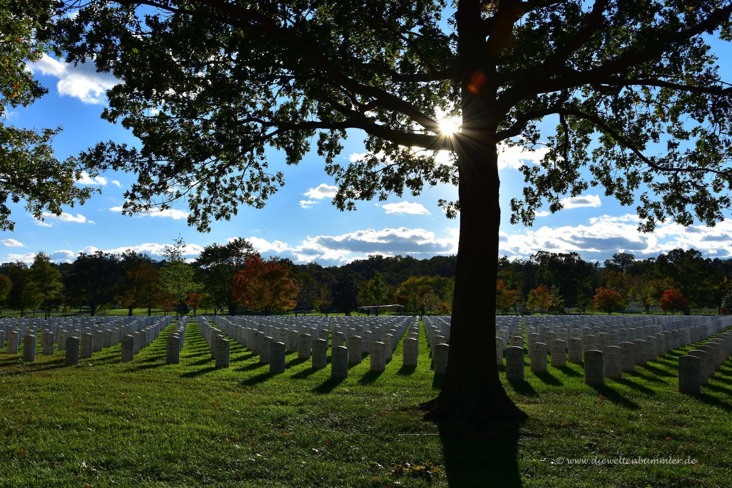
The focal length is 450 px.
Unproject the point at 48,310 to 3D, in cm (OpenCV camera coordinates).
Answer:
(-3471, 722, 4897)

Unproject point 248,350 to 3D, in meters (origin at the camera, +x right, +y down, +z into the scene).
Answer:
(-4.70, 4.26, 17.81)

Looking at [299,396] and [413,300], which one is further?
[413,300]

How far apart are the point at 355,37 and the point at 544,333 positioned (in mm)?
12806

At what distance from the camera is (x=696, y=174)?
33.0ft

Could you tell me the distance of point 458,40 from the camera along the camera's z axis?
8648 mm

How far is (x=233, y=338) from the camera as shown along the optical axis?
22.3 meters

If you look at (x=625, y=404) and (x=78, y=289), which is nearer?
(x=625, y=404)

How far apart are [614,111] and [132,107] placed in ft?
34.5

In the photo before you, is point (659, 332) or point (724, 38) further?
point (659, 332)

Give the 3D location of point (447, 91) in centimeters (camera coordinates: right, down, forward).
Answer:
(215, -403, 1184)

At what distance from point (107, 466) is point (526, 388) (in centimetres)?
873

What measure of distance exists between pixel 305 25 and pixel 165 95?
9.94 feet

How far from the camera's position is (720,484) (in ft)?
16.3

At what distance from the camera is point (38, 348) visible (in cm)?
1719

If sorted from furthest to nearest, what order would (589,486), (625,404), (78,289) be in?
(78,289) → (625,404) → (589,486)

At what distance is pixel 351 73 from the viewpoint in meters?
9.08

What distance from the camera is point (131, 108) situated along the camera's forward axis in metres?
8.66

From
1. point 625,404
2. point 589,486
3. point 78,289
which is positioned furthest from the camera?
point 78,289

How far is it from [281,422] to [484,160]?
5.72 metres

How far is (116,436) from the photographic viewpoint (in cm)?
642

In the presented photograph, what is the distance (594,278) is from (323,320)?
6512cm

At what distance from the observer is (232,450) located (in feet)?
19.4
